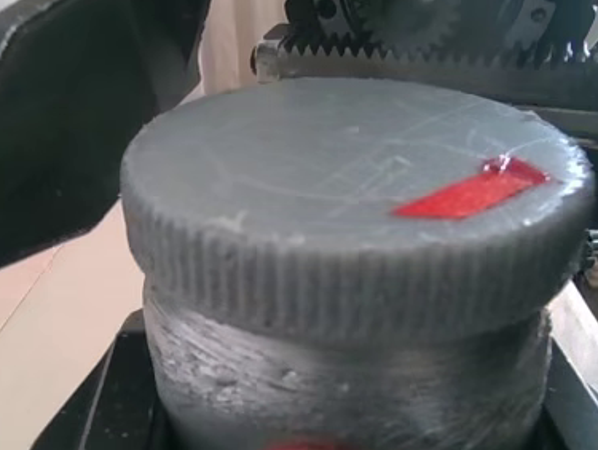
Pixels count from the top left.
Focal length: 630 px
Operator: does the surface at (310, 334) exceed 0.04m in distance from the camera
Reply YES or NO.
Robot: YES
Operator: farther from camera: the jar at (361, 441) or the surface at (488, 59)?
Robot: surface at (488, 59)
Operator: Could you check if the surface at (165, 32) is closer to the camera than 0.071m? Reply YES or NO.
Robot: NO
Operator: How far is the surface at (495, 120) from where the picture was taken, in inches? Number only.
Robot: 2.8
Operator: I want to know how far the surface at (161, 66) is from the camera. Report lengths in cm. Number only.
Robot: 10.1
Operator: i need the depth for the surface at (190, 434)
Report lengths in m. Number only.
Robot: 0.062
